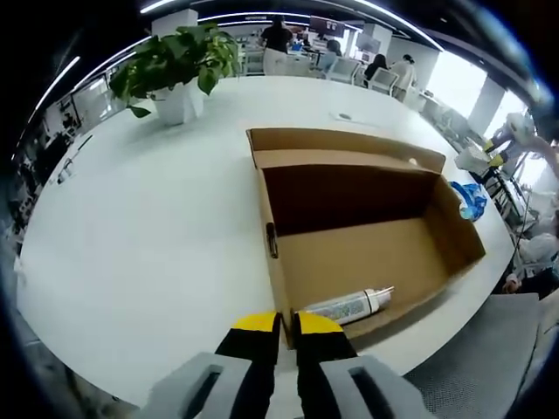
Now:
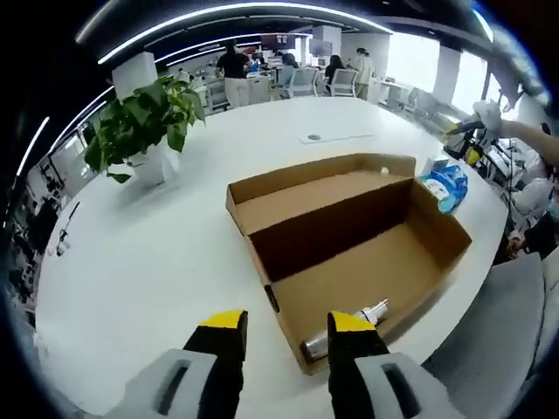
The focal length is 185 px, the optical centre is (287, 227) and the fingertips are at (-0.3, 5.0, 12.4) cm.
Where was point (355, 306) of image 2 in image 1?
[360, 284]
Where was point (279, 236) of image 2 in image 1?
[295, 182]
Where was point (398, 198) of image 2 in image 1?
[421, 190]
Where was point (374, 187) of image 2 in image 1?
[400, 167]
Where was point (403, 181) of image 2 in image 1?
[431, 173]
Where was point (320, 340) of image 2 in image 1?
[316, 311]
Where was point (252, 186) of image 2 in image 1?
[275, 136]
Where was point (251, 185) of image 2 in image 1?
[273, 135]
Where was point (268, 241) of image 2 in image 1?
[282, 184]
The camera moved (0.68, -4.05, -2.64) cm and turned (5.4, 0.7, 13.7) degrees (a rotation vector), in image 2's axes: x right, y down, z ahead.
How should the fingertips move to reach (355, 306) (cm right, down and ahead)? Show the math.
Match in image 1: (360, 284)
Lens distortion: too large to triangulate
Depth by eye ≈ 22.5 cm
Right of the camera ≈ 9.3 cm
Down from the camera ≈ 10.8 cm
Offset = (right, down, depth) − fingertips = (9.3, 10.8, 22.5) − (-0.3, 5.0, 12.4) = (9.6, 5.8, 10.1) cm
Would the fingertips close on that exact spot? no
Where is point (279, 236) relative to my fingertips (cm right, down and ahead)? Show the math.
Match in image 1: (295, 182)
Lens distortion: small
With the camera's turn undone = (295, 182) rotated by (-5.4, -0.7, -13.7) degrees = (284, 200)
Shift in y = 200 − 236 = -36 px
Pixels from centre = 200 − 227 = -27 px
Depth = (focal length × move down − pixels from centre × move ahead) / shift = (185 × (-4.05) − (-27) × (-2.64)) / (-36) = (-749.25 − 71.28) / (-36) = -820.53 / (-36) = 22.8 cm
Right of the camera = (x − centre x) × depth / focal length = (279 − 287) × 22.8 / 185 = -1.0 cm
Down from the camera = (y − centre y) × depth / focal length = (236 − 227) × 22.8 / 185 = 1.1 cm
Offset = (right, down, depth) − fingertips = (-1.0, 1.1, 22.8) − (-0.3, 5.0, 12.4) = (-0.7, -3.9, 10.4) cm
Would the fingertips close on that exact spot? no
